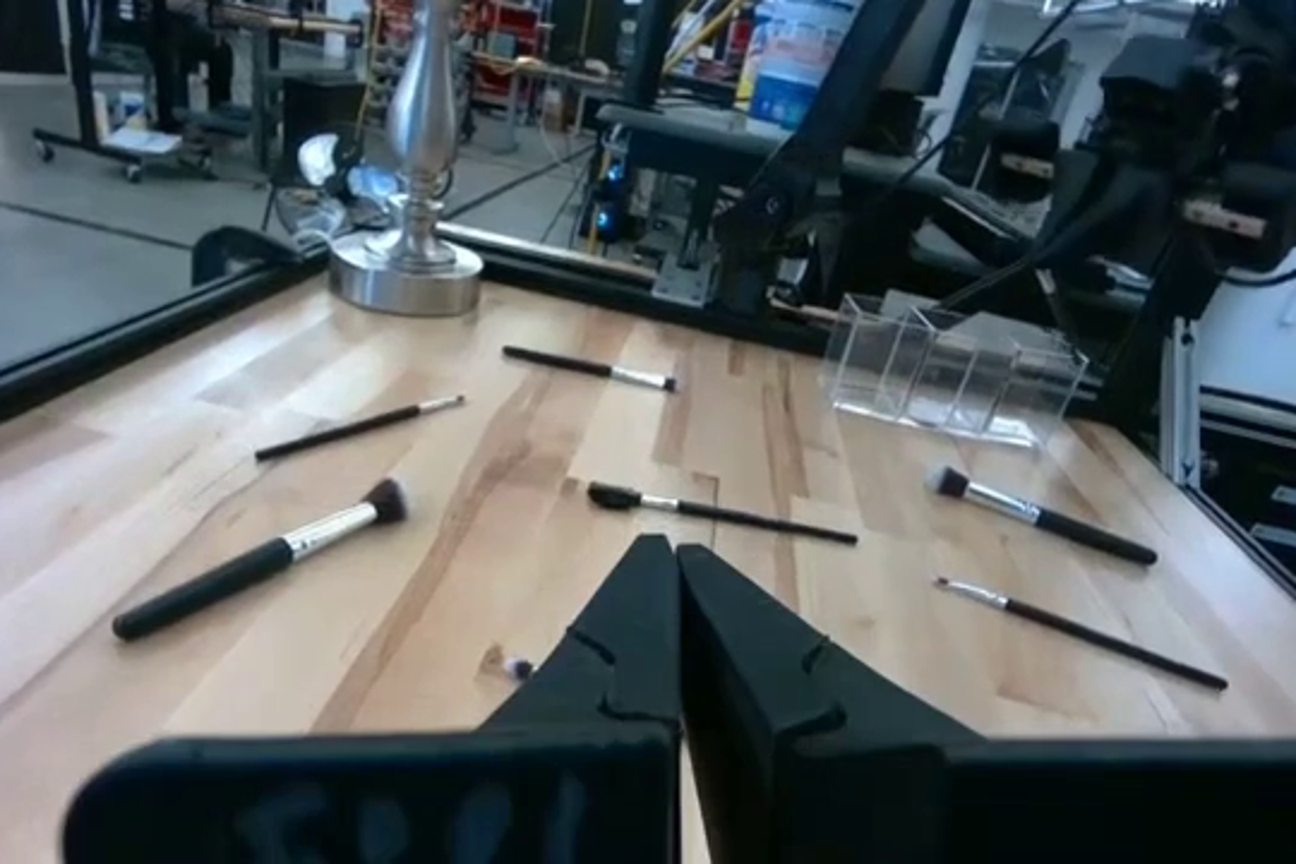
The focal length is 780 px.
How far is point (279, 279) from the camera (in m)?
0.509
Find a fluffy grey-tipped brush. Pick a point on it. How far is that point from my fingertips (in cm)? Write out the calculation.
Where the fingertips would meet: at (683, 574), depth ~ 11.0 cm
Fluffy grey-tipped brush: at (265, 562), depth ~ 28.5 cm
Forward = object depth - fingertip depth = 28.5 - 11.0 = 17.5 cm
Right of the fingertips ~ -13.8 cm
Down from the fingertips ~ 2.7 cm
Distance = sqrt(forward**2 + right**2 + down**2) = sqrt(17.5**2 + (-13.8)**2 + 2.7**2) = 22.4 cm
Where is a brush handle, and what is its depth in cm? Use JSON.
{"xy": [198, 601], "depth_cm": 26.6}
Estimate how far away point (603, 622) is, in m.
0.079
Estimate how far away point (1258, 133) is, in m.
0.442
